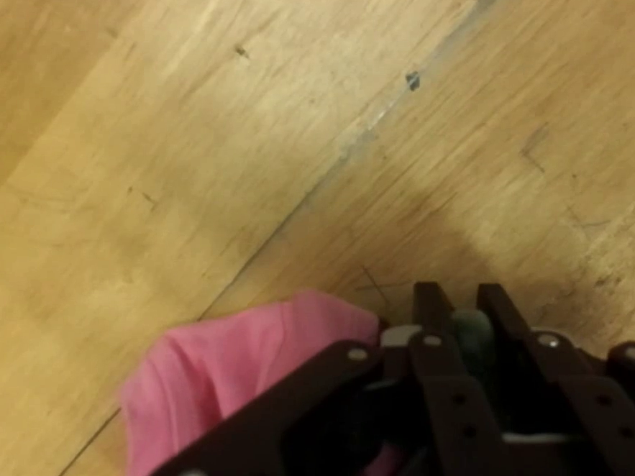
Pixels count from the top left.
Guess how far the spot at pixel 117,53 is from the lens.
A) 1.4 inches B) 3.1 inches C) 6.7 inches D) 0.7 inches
C)
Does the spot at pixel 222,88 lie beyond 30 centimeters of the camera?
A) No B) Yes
A)
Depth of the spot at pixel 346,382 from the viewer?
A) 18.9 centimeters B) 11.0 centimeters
B)
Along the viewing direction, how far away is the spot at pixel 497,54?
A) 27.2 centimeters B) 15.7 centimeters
B)
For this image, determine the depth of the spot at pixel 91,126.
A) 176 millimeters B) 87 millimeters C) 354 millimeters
A)
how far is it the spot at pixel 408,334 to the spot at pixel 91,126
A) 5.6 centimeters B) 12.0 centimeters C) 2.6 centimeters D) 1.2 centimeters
B)
